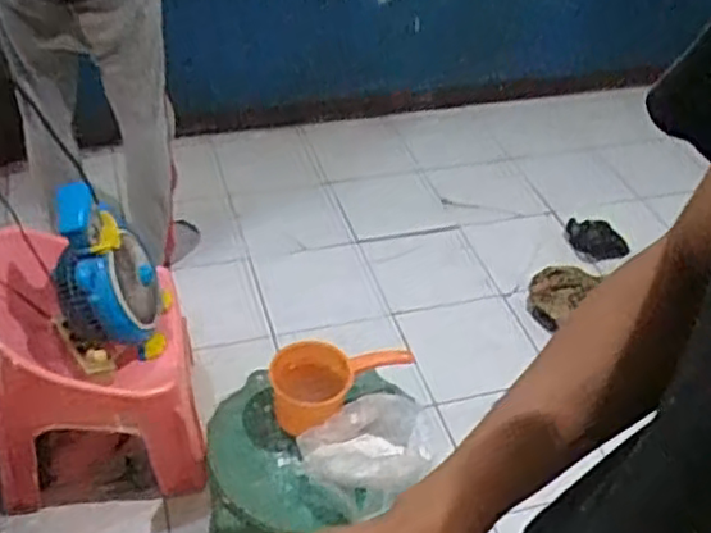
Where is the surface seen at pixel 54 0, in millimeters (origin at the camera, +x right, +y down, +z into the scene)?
(-570, -504, 1584)

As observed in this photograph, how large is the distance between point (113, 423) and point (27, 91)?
2.503 ft

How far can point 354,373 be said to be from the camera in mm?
1402

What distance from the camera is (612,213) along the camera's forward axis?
228.9cm

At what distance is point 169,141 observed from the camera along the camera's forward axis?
7.538 feet

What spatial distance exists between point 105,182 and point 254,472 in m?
1.16

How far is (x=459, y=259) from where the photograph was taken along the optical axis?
2.17 meters

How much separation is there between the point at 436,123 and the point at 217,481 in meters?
1.66

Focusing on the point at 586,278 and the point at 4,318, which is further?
the point at 586,278

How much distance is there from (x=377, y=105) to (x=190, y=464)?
4.727 ft

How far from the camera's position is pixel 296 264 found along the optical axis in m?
2.11

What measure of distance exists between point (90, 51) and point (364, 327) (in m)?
0.86

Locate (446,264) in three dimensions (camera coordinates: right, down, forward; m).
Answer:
(0.237, -0.005, 2.152)

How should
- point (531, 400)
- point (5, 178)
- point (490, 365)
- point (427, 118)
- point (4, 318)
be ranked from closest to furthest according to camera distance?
point (531, 400)
point (4, 318)
point (490, 365)
point (5, 178)
point (427, 118)

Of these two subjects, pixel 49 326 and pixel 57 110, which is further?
pixel 57 110

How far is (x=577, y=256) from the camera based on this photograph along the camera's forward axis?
84.92 inches

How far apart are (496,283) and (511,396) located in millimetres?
1640

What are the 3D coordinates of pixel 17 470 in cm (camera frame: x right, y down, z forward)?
(-58.7, 35.5, 145.1)

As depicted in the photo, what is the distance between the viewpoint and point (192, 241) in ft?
6.75

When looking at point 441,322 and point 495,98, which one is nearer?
point 441,322

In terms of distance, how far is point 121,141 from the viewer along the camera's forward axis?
2156 mm

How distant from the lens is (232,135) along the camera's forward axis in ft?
8.14

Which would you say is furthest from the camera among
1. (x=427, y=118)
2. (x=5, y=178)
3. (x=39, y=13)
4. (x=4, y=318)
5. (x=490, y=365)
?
(x=427, y=118)
